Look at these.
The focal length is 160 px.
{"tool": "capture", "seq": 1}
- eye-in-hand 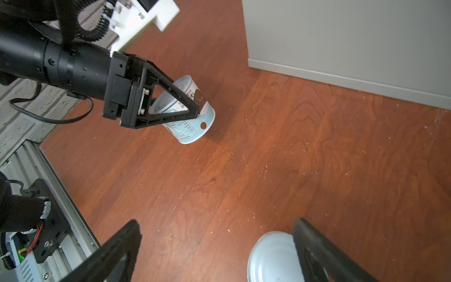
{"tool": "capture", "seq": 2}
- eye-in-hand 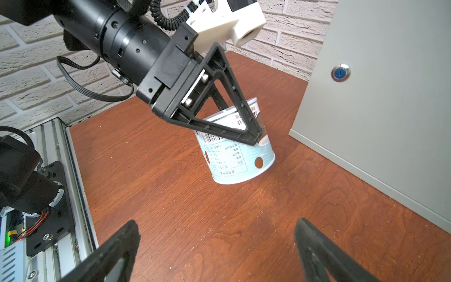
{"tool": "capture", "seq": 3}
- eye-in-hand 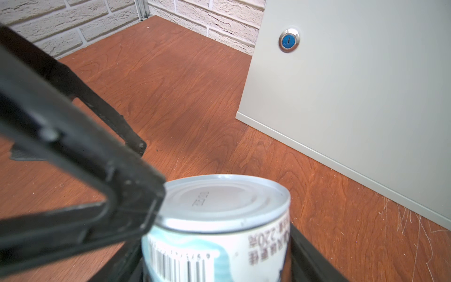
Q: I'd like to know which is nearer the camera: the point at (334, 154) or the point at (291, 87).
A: The point at (291, 87)
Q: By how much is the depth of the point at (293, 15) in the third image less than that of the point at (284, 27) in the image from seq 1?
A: 0.072 m
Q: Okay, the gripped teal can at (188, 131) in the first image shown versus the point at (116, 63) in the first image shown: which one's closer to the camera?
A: The point at (116, 63) in the first image shown
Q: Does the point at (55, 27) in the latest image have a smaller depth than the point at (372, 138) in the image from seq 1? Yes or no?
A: No
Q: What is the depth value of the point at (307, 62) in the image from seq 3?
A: 0.212 m
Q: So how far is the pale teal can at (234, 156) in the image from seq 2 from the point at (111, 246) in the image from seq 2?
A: 0.102 m
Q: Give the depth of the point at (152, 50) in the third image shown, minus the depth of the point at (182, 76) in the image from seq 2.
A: 0.362 m
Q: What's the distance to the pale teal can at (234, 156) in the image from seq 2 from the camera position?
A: 0.146 m
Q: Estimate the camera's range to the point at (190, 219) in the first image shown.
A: 0.265 m
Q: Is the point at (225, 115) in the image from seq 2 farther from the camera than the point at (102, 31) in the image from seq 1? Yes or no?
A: No
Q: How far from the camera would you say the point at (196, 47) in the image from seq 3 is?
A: 0.508 m
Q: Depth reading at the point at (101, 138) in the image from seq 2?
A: 0.457 m
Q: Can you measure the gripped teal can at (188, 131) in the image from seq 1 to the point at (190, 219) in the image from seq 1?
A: 0.141 m
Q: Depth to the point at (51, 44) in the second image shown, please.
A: 0.437 m
